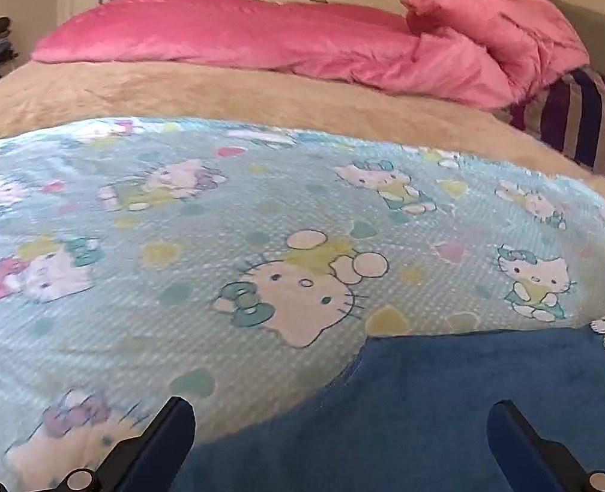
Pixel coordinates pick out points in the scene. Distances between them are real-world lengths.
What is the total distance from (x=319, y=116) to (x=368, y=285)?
1.192 ft

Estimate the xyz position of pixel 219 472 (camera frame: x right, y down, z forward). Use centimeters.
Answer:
(-4.3, 10.7, 15.1)

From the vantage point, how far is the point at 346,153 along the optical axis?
45.9 centimetres

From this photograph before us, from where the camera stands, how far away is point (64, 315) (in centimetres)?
22.4

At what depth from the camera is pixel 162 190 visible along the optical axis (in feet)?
1.151

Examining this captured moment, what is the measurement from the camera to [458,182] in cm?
44.5

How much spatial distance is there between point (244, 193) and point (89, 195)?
0.539 ft

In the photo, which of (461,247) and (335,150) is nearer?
(461,247)

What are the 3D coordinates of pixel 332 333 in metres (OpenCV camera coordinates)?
(0.020, 0.058, 0.243)

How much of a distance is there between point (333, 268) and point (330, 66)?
24.35 inches

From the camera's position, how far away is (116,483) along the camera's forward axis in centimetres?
6.1

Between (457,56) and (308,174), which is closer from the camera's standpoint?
(308,174)

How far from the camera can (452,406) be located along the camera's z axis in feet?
0.624

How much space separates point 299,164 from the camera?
413 millimetres

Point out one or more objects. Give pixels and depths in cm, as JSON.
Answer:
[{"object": "cartoon-cat blanket", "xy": [165, 243], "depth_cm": 29.2}, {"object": "pink duvet", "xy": [285, 39], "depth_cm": 74.8}, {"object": "striped pillow", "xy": [585, 123], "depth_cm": 70.3}]

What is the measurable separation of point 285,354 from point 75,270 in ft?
0.602

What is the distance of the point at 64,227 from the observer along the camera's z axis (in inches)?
11.54

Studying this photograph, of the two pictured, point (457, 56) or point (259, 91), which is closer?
point (259, 91)
